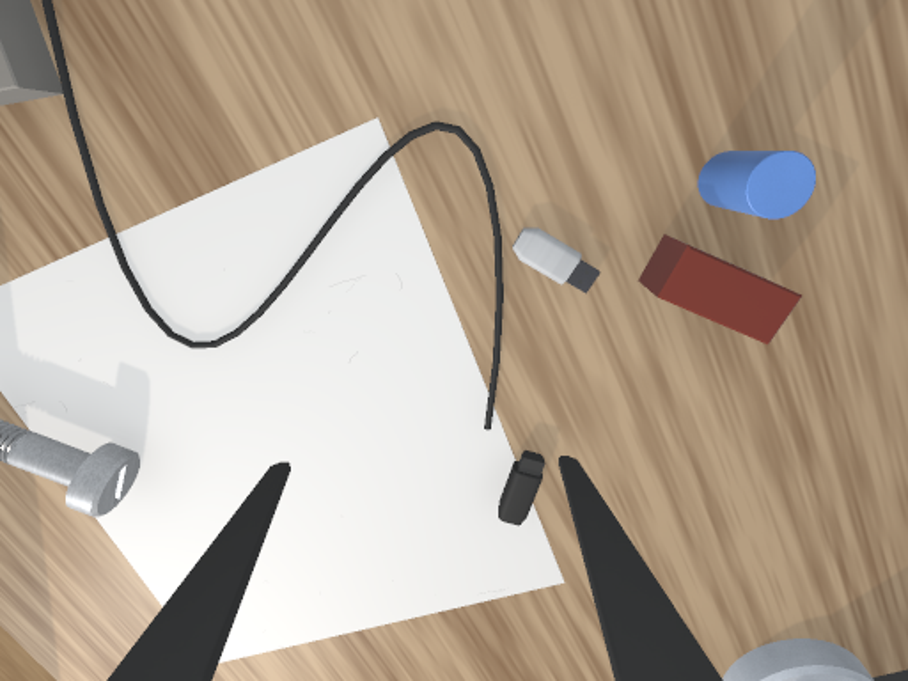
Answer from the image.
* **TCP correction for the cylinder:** Right 12 cm, then up 6 cm.
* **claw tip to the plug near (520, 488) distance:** 14 cm.
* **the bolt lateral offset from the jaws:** Left 20 cm.
